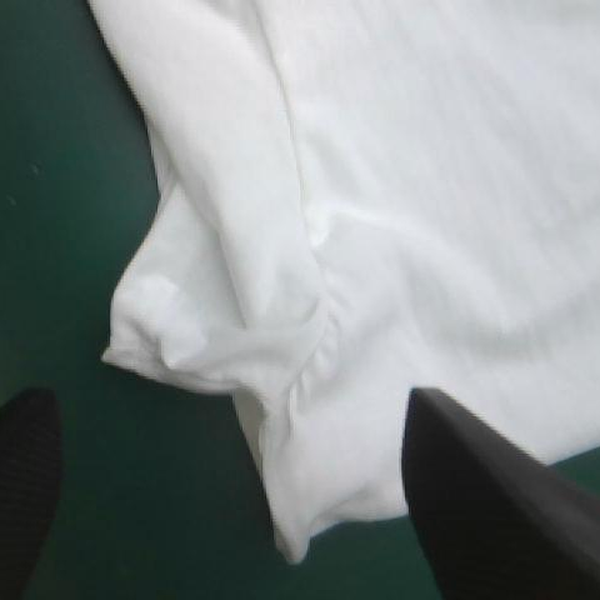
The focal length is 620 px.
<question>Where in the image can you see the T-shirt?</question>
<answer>(236, 314)</answer>
